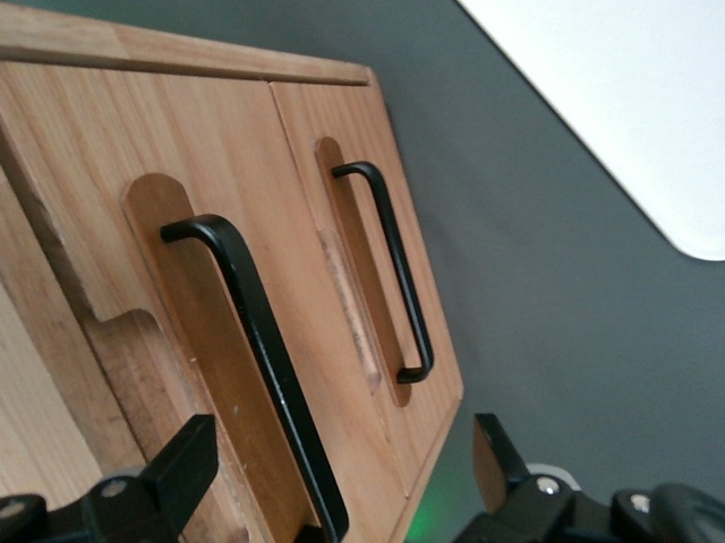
measured depth of the surface at x=47, y=437	15 centimeters
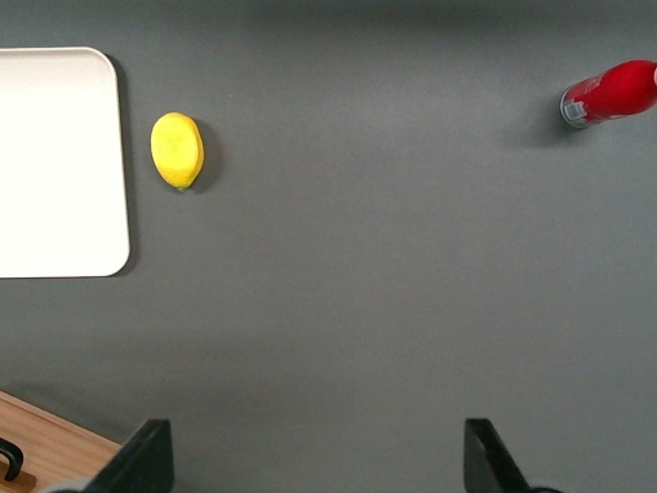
measured depth of the surface at x=265, y=34	59 centimeters
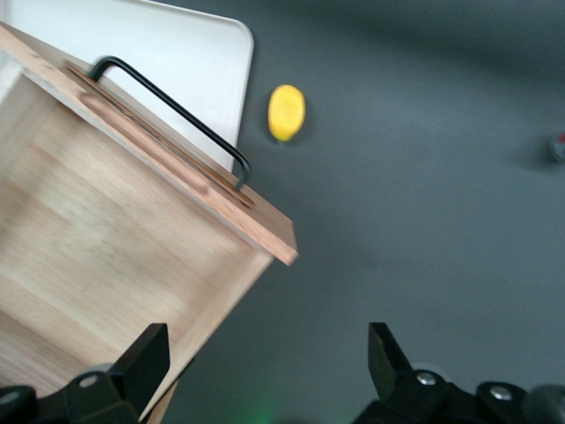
measured depth of the surface at x=473, y=40	54 centimeters
